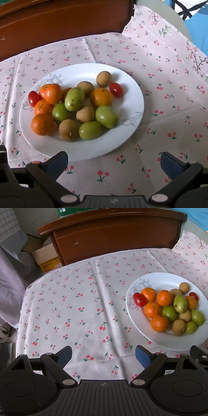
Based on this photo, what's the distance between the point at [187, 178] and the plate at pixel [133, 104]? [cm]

17.3

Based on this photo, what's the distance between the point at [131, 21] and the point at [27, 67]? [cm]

30.2

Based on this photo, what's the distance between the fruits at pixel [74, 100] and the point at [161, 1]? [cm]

28.1

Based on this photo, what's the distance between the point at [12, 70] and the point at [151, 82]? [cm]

33.2

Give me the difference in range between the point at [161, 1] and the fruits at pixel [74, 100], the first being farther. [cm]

6.6

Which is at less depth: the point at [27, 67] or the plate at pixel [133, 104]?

plate at pixel [133, 104]

